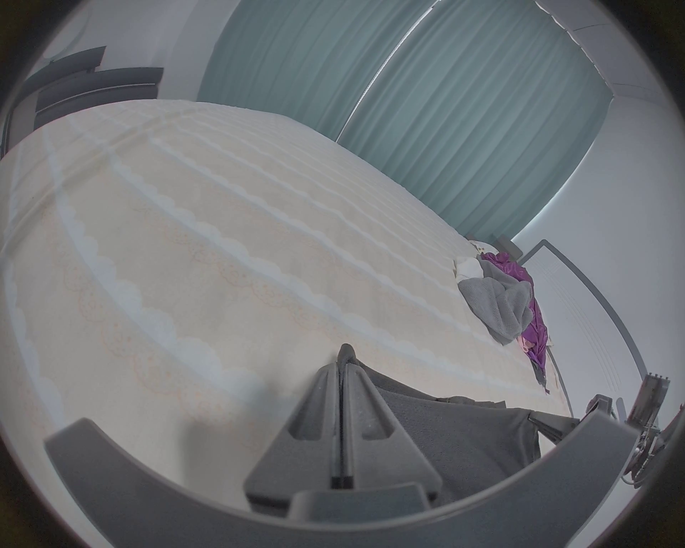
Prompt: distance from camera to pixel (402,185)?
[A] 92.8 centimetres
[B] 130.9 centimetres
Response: B

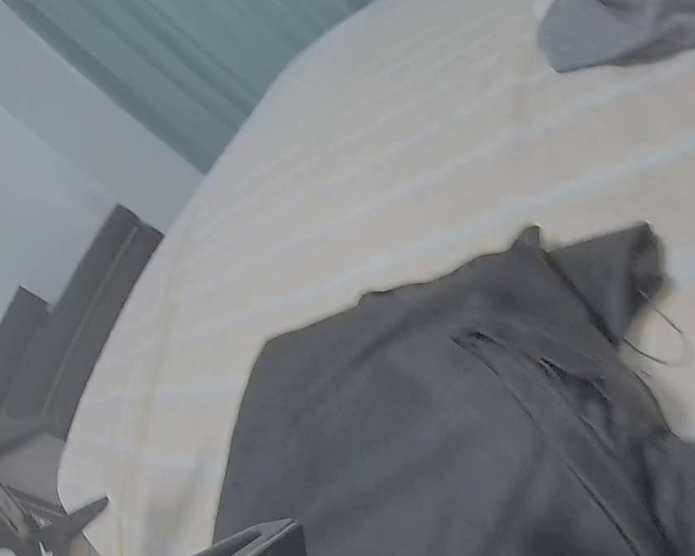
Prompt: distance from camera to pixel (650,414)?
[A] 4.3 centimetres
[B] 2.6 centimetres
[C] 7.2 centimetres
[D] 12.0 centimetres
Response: D

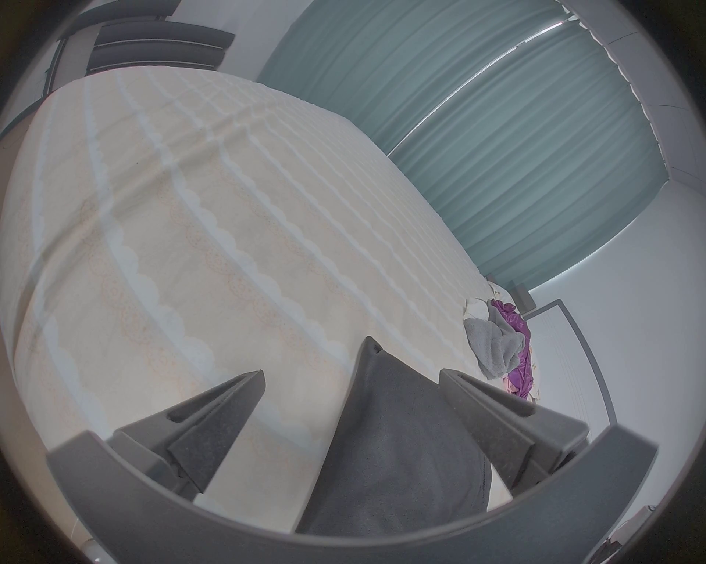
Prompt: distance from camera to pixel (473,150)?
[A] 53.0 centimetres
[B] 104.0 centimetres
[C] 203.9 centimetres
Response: B

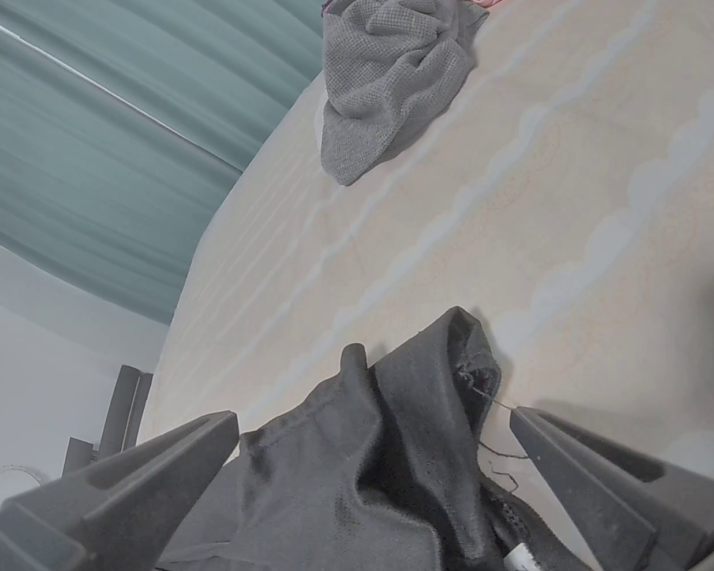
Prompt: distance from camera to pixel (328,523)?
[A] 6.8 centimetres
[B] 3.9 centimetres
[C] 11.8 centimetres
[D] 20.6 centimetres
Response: C

